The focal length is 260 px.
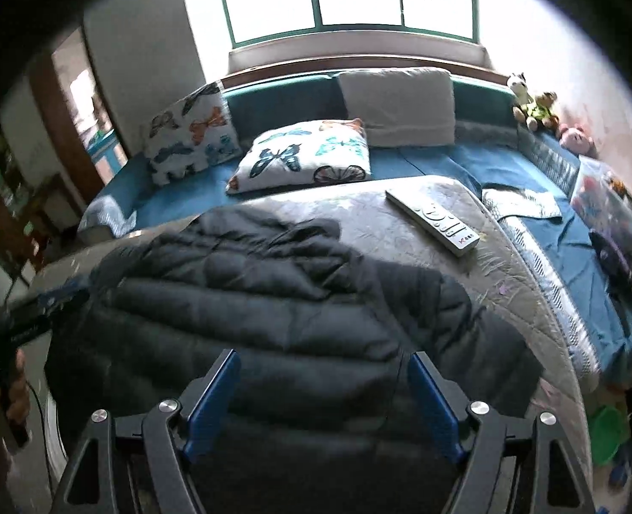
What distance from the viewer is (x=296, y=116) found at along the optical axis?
3.839 ft

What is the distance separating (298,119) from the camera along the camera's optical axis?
3.864ft

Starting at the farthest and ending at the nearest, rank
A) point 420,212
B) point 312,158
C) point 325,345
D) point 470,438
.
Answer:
point 312,158 > point 420,212 > point 325,345 > point 470,438

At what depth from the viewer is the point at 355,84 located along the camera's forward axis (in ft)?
3.412

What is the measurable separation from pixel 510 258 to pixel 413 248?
12.9 cm

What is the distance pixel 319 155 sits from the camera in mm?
909

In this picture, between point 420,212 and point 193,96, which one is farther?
point 193,96

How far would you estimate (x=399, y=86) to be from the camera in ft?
3.287

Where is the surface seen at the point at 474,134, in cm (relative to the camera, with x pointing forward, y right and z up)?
(111.0, 84.8, 68.5)

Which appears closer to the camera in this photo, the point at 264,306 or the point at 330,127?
the point at 264,306

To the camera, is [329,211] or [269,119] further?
[269,119]

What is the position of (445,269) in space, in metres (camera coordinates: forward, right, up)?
(0.259, 0.140, -0.011)

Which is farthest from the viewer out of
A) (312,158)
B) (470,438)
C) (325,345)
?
(312,158)

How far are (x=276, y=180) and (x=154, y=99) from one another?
3.285ft

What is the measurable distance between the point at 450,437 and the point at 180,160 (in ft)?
4.737

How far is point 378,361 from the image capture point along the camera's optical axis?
0.130 metres

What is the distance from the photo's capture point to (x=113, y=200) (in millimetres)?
913

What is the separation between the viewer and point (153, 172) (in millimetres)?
1167

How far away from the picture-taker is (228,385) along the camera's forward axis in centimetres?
9.5

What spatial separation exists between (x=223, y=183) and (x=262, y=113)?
437 mm

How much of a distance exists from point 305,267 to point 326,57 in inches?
60.48

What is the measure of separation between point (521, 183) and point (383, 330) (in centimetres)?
112.1

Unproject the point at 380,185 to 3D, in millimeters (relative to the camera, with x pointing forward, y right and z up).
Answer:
(372, 95, 107)
